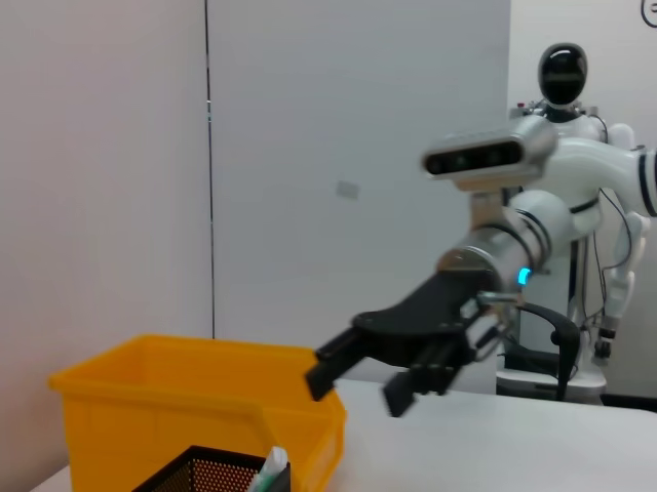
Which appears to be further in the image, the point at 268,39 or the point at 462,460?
the point at 268,39

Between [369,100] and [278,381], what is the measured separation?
407mm

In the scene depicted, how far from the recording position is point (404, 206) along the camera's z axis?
32.48 inches

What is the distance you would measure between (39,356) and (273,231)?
1.186ft

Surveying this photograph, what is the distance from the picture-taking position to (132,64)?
0.702m

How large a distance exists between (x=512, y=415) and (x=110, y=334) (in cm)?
46.8

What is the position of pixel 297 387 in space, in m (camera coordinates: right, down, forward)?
(-0.023, 0.131, 0.585)

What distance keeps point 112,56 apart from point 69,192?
159mm

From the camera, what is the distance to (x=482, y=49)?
2.573 feet

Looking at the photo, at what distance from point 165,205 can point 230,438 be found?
383 millimetres

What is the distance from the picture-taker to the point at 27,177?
0.567 m

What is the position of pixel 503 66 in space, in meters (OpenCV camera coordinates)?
(0.226, -0.227, 0.783)

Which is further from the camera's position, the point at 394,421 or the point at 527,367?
the point at 527,367

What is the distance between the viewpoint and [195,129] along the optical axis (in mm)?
834

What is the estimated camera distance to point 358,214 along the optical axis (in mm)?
839

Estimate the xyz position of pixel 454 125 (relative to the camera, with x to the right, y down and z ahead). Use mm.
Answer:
(169, -157, 801)

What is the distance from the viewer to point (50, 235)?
59.8 centimetres

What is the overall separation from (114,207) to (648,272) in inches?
98.90

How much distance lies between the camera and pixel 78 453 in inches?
20.30

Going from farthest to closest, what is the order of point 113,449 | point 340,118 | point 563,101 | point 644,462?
point 563,101
point 340,118
point 644,462
point 113,449

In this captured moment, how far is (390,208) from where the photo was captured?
0.829m

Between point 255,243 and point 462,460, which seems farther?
point 255,243

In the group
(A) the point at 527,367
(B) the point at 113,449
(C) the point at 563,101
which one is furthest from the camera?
(A) the point at 527,367
